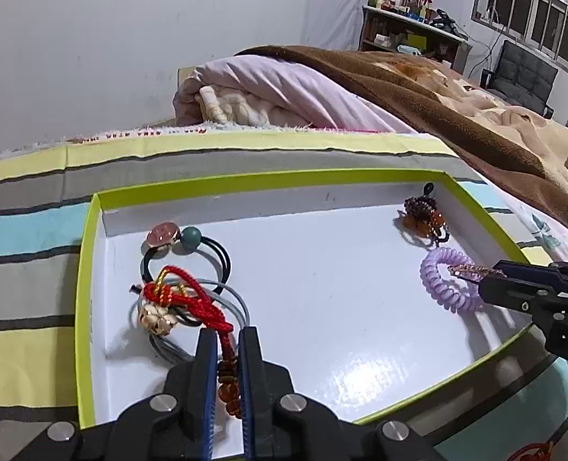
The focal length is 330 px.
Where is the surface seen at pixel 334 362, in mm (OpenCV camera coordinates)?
(27, 64, 153)

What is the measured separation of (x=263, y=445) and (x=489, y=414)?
15.8cm

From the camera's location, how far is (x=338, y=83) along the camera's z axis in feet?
1.823

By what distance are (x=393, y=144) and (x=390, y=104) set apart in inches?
9.90

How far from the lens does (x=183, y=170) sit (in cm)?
25.4

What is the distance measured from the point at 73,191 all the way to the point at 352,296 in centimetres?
21.1

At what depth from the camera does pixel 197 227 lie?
0.190 meters

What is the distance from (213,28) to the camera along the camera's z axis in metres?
1.181

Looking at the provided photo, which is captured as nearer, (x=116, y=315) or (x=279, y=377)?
(x=279, y=377)

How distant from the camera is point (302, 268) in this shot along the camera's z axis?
0.645ft

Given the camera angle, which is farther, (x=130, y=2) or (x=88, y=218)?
(x=130, y=2)

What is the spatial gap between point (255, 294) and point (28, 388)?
127 millimetres

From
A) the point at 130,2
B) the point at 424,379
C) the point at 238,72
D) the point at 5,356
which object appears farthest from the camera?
the point at 130,2

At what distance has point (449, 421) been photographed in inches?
5.41

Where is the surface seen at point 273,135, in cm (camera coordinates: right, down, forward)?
(-0.8, -9.4, 32.0)

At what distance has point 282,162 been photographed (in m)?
0.285

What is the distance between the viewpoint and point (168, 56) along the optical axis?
1100 mm

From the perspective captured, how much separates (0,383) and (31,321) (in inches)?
1.57

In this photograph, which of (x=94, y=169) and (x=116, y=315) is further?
(x=94, y=169)

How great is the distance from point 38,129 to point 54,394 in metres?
1.093

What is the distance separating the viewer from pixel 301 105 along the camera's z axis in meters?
0.518

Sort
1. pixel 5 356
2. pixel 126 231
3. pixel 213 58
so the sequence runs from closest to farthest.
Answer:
pixel 5 356, pixel 126 231, pixel 213 58

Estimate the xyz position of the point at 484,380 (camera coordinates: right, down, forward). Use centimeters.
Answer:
(12.4, 8.4, 15.8)
